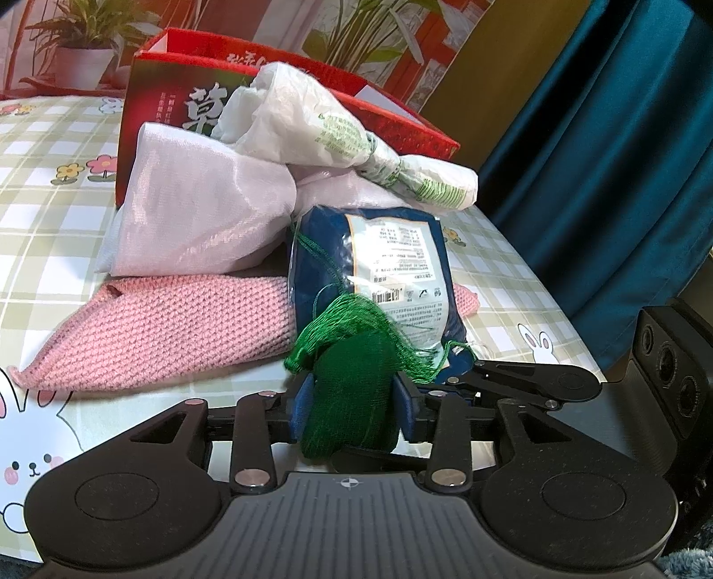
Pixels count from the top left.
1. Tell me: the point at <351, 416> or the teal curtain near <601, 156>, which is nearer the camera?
The nearer one is the point at <351, 416>.
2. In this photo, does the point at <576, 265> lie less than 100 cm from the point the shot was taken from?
yes
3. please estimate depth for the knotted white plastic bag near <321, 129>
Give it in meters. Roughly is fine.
I'd say 0.16 m.
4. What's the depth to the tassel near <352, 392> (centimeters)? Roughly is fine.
About 13 cm.
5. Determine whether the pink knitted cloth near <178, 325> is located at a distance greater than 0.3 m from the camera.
no
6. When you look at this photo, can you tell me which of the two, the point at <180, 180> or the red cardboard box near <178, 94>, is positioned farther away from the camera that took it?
The red cardboard box near <178, 94>, it's more distant.
